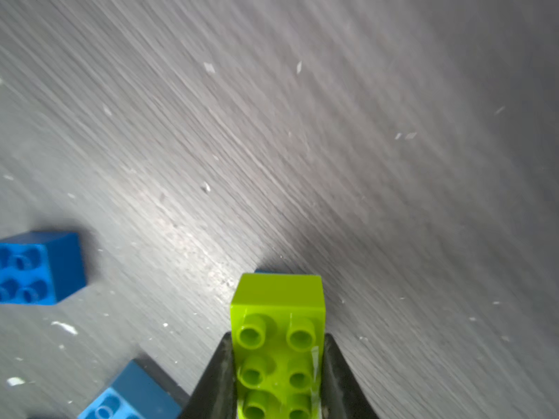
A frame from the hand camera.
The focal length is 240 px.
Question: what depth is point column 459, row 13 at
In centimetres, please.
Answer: Estimated at 9.9 cm.

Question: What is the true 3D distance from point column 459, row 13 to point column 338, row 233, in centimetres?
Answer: Somewhere around 10.6 cm.

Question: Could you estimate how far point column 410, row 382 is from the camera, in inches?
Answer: The depth is 5.2 in.

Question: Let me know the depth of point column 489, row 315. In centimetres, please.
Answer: Its depth is about 12.1 cm.

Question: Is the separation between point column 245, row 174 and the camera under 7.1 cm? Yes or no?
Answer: No.

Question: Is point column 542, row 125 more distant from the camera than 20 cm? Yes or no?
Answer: No.

